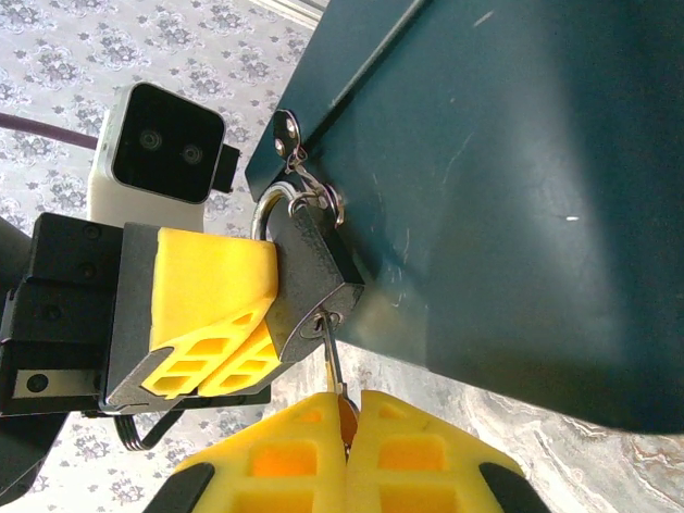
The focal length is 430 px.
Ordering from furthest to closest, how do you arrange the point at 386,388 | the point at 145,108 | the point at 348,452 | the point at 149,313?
the point at 386,388 > the point at 145,108 > the point at 149,313 > the point at 348,452

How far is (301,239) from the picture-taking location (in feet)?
0.37

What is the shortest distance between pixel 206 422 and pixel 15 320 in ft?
1.93

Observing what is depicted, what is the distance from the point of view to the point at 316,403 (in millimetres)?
85

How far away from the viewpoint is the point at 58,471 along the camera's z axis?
1.966ft

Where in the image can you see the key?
(334,360)

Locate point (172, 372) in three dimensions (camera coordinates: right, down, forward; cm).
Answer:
(-4.9, 3.3, 12.2)

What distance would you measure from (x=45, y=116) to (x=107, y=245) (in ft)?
1.96

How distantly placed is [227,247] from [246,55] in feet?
2.22

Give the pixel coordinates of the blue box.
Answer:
[514,180]

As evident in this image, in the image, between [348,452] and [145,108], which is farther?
[145,108]

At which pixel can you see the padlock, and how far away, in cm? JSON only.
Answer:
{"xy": [311, 280], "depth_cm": 10.7}

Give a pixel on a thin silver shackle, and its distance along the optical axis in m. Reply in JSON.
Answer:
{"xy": [264, 209], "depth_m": 0.129}

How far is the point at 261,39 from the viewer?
700 millimetres

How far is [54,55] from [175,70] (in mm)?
164

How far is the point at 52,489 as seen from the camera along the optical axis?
59.8 centimetres

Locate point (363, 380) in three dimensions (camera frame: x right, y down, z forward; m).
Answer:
(0.018, 0.105, 0.356)

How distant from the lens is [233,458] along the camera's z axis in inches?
2.61

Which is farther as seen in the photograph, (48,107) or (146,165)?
(48,107)

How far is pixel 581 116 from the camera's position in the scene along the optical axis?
6.4 cm

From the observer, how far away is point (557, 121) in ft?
0.22
